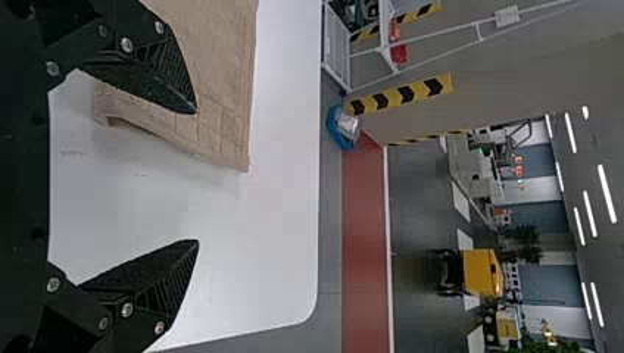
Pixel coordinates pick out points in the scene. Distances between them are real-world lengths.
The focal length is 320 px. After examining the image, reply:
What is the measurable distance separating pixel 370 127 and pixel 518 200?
492.18 inches

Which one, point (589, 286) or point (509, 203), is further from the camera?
point (509, 203)

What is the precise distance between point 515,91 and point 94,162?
2476mm

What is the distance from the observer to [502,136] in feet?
32.37

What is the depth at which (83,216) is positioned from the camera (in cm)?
21.9

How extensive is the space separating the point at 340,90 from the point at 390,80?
391 mm

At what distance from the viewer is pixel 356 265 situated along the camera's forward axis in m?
2.33

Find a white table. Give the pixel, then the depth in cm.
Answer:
[258, 243], 36.4 cm

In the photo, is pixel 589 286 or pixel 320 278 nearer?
pixel 320 278

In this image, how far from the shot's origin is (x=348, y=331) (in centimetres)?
208.7

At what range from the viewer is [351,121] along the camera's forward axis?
2.28 metres

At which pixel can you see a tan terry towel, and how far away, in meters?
[214, 88], 0.327 meters

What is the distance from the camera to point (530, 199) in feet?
40.58

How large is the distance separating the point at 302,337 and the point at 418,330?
2.18m

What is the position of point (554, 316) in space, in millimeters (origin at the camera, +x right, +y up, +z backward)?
(9079, -5432, -12111)

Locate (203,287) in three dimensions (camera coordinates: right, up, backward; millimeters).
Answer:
(-105, -104, -295)

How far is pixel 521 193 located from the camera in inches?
493.15

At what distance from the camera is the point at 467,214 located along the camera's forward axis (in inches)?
297.44

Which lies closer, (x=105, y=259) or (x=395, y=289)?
(x=105, y=259)
